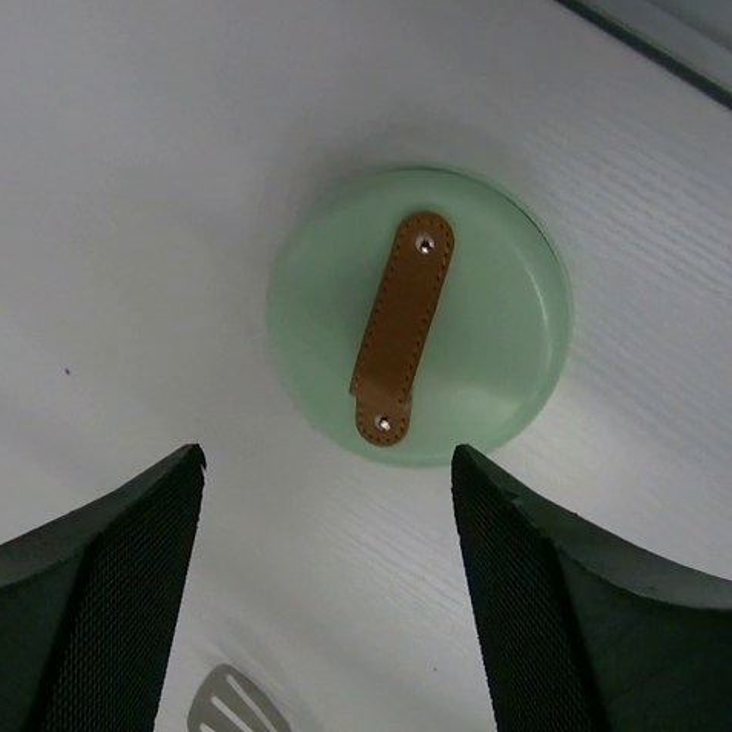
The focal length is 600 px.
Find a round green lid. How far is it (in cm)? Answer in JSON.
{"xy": [419, 309], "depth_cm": 19.6}
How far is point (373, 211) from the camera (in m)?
0.198
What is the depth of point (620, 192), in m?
0.194
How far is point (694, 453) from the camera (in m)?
0.213
